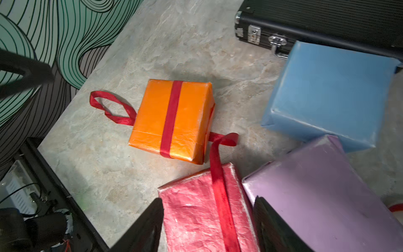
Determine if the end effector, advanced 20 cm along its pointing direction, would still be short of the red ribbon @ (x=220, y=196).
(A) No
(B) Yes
(A)
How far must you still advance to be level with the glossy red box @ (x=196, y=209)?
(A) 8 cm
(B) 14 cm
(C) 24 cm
(A)
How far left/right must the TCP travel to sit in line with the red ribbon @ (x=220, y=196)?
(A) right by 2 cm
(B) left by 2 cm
(A)
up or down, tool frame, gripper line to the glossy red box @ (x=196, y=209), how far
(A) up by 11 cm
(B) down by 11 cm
(B)
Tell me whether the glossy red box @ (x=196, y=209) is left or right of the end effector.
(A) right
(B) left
(B)
